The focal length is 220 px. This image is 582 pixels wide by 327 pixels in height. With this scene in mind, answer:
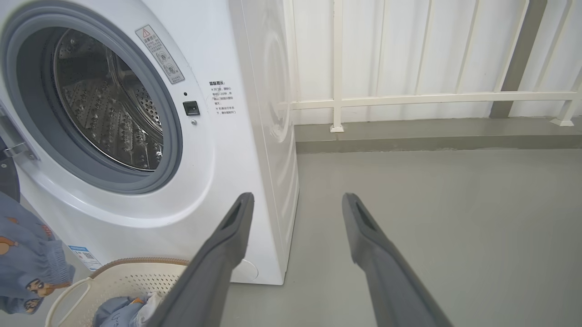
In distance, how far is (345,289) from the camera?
53.2 cm

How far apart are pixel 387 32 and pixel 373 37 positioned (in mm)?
58

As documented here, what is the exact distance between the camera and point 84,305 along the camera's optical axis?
44.9 centimetres

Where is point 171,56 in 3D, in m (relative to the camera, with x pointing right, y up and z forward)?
(-0.167, 0.148, 0.308)

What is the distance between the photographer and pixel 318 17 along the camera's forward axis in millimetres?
926

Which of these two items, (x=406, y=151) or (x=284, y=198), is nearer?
(x=284, y=198)

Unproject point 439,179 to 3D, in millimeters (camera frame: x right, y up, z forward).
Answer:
(568, -67, 845)

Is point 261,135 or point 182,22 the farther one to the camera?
point 261,135

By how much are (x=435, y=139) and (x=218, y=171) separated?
3.311ft

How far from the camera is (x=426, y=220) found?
0.682 meters

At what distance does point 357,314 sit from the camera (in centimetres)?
47.9

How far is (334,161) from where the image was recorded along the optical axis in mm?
1039

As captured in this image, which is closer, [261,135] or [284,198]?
[261,135]

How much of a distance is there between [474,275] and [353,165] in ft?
1.855

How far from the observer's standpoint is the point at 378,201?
2.548 feet

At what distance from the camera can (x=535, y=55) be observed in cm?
92.1

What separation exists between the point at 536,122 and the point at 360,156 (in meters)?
0.851

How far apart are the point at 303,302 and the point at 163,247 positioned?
1.150ft

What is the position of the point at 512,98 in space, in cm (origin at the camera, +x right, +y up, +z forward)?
(105.0, 29.8, 100.9)

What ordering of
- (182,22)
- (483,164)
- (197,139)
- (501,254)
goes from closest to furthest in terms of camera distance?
(182,22) < (197,139) < (501,254) < (483,164)

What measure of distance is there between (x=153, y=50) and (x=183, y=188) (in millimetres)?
245

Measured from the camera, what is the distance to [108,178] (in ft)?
1.517

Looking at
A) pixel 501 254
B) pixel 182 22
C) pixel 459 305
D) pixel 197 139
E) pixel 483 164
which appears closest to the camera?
pixel 182 22
